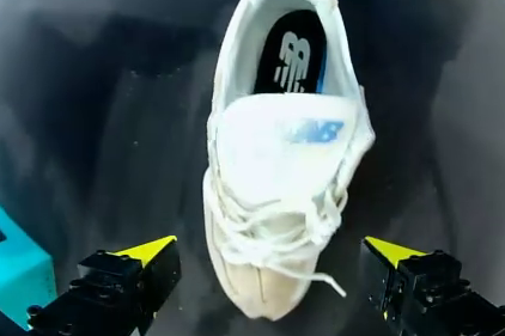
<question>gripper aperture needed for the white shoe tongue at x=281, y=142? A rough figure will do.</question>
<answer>7 cm or so.</answer>
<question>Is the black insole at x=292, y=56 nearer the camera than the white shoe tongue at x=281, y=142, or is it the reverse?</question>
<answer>It looks like the white shoe tongue is nearer.</answer>
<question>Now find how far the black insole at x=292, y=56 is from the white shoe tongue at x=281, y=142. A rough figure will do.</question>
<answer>9 cm</answer>
